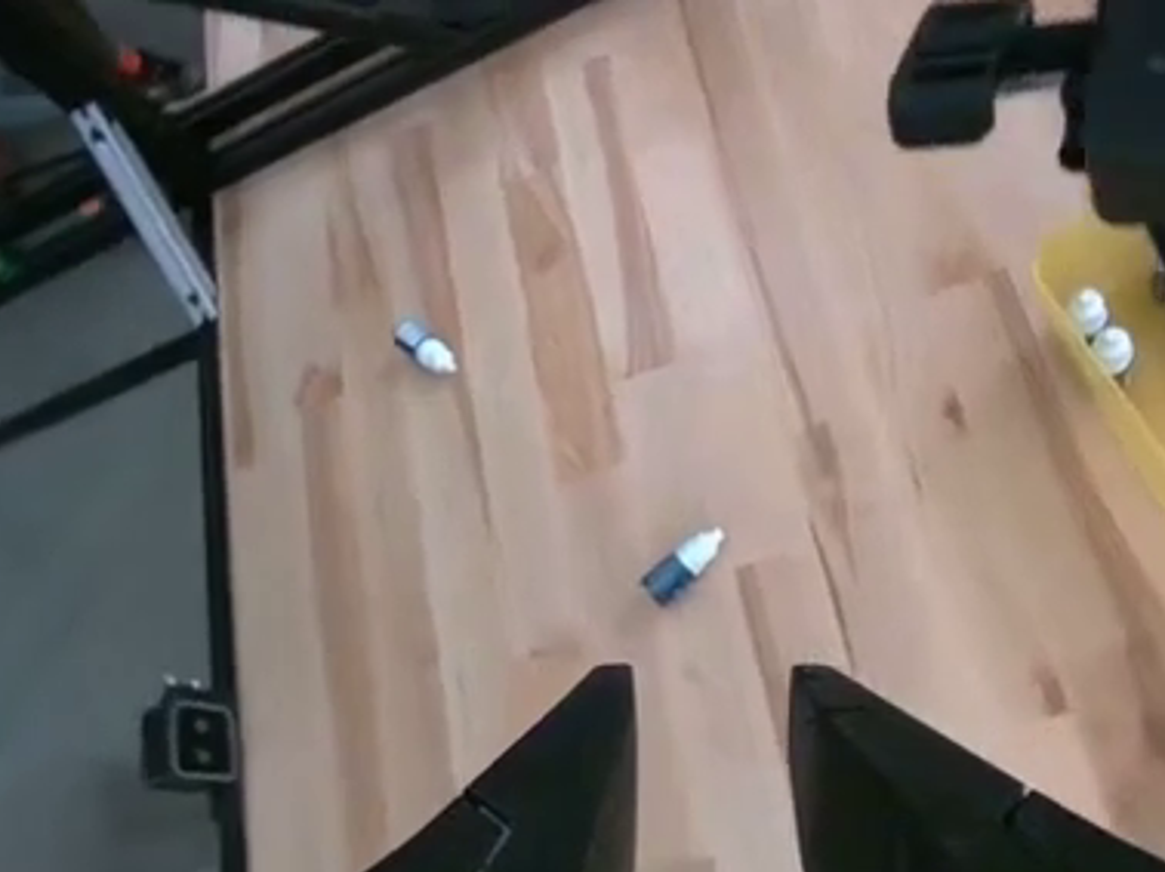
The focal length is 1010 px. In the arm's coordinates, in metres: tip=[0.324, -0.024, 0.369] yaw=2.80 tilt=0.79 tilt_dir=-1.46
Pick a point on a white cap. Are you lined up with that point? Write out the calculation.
White cap: pixel (1111, 343)
Spot straight below the gripper: (1005, 852)
Gap right in the image ≈ 0.070 m
Gap up in the image ≈ 0.211 m
Image right, in the arm's axes = (cos(yaw), sin(yaw)) = (cos(2.80), sin(2.80)) = (-0.942, 0.335)
Image up, in the arm's axes = (-sin(yaw), cos(yaw)) = (-0.335, -0.942)
Move = gap right × image right + gap up × image up = 0.070 × (-0.942, 0.335) + 0.211 × (-0.335, -0.942) = (-0.137, -0.175) m
New position = tip + move = (0.324, -0.024) + (-0.137, -0.175) = (0.187, -0.199) m
Length of the move = √((-0.137)² + (-0.175)²) = 0.222 m
Lined up (within 0.02 m)? 0.222 ≥ 0.02, so no
